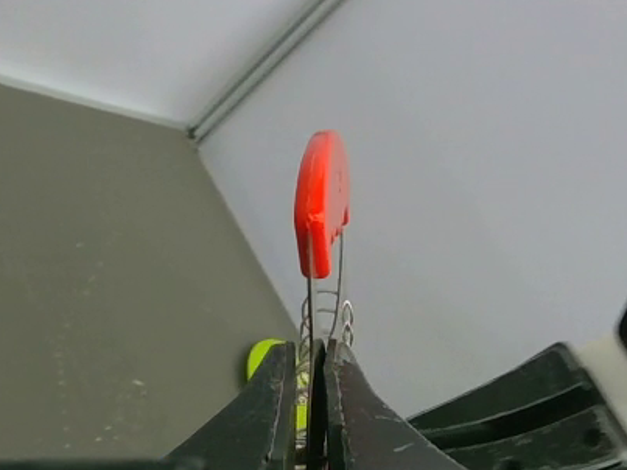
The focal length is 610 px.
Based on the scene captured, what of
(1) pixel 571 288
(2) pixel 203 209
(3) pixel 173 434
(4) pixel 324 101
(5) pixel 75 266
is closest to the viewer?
(3) pixel 173 434

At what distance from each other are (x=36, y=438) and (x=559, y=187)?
646 millimetres

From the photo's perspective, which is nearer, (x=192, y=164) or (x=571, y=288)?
(x=571, y=288)

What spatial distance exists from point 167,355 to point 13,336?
6.63 inches

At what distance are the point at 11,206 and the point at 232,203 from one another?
0.448 m

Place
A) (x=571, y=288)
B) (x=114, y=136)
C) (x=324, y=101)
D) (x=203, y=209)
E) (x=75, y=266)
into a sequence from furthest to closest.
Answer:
(x=324, y=101), (x=203, y=209), (x=114, y=136), (x=571, y=288), (x=75, y=266)

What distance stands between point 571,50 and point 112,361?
65.0 centimetres

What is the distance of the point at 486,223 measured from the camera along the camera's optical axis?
0.811 metres

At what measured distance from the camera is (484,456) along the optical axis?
8.91 inches

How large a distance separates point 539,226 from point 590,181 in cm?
8.0

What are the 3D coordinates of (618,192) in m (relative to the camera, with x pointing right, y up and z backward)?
(0.366, 0.051, -0.734)

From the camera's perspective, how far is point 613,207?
0.736m

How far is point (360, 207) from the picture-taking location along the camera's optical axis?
90.4 cm

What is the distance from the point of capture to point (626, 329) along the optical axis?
0.835 feet

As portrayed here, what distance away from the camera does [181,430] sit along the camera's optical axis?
590 millimetres

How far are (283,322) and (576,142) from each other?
449 millimetres

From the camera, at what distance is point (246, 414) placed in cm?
9.7

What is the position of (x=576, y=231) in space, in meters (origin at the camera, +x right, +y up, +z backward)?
(0.326, 0.004, -0.756)

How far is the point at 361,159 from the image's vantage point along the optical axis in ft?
2.973

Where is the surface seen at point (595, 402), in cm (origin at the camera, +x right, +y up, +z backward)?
(11.2, -6.6, -23.7)

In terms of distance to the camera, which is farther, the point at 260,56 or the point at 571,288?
the point at 260,56

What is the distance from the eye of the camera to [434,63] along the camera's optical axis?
0.857m
